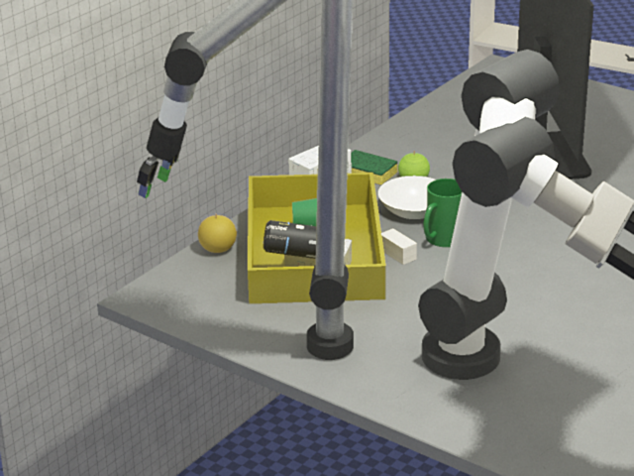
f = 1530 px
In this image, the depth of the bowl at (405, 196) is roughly 3.2m.
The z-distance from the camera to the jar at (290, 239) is 2.9m.
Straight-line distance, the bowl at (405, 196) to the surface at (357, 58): 0.9m.
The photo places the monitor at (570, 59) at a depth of 3.1m.
